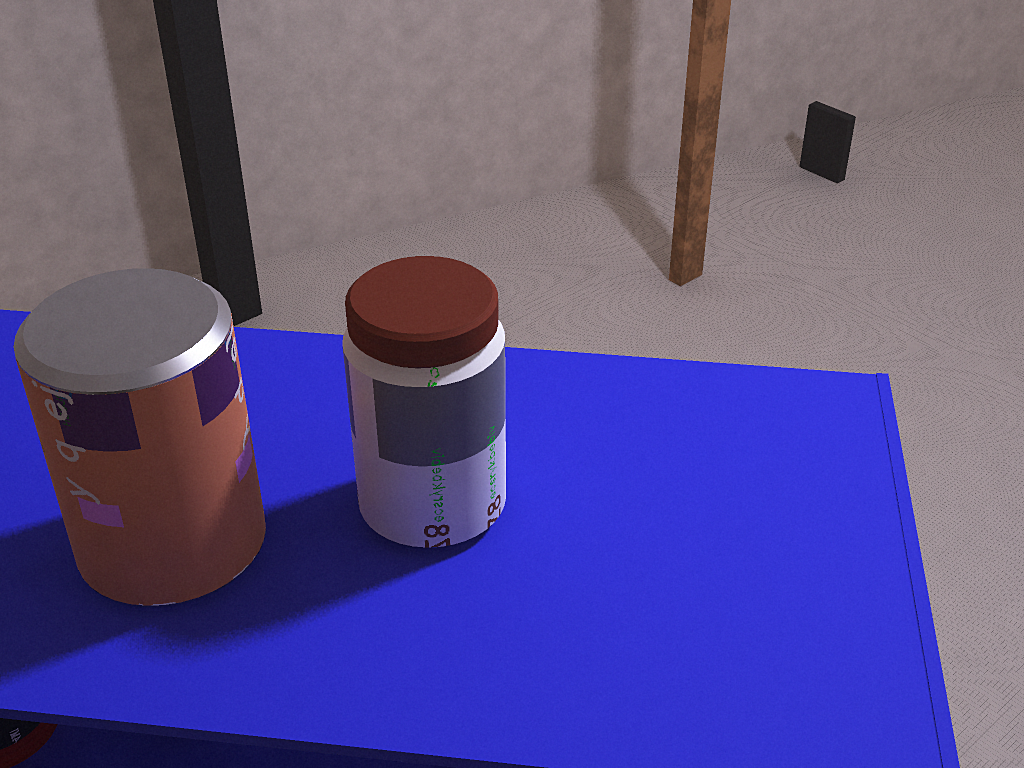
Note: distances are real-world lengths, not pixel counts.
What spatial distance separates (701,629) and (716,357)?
2563 mm

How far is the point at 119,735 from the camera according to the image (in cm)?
63.9

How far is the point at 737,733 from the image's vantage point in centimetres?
43.2

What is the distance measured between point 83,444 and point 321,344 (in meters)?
0.20

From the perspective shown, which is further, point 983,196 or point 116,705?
point 983,196

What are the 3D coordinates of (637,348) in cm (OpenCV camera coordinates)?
(30.1, -8.5, 302.4)

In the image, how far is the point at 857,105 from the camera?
3.96 metres

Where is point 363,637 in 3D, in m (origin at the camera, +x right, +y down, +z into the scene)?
(-0.055, 0.094, 0.467)

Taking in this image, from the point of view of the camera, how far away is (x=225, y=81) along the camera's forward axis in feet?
9.06

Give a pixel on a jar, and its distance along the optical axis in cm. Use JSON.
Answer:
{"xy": [426, 399], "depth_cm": 45.1}

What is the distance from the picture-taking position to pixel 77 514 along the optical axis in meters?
0.45

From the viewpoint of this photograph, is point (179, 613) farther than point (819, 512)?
No

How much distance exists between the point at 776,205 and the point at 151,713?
331.9cm

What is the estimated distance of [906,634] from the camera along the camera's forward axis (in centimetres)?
46.8

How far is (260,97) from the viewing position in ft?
10.16

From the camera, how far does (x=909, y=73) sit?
397.4 centimetres

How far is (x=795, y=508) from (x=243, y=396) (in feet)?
0.75

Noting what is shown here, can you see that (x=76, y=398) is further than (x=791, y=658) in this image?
No
